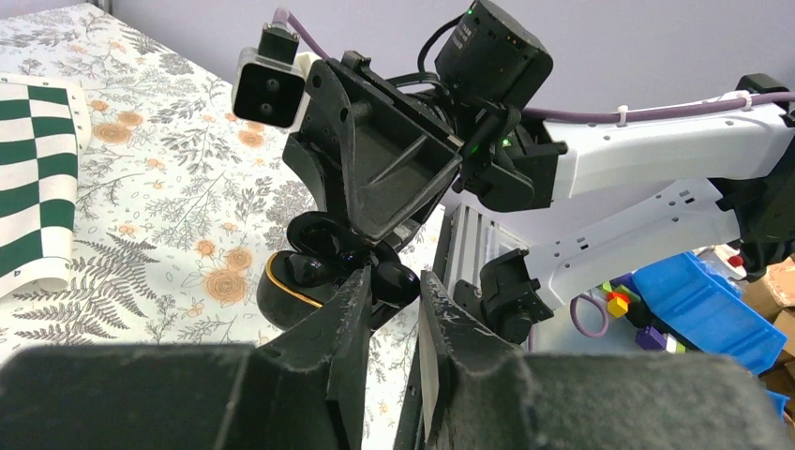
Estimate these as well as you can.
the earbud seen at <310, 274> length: 20 mm
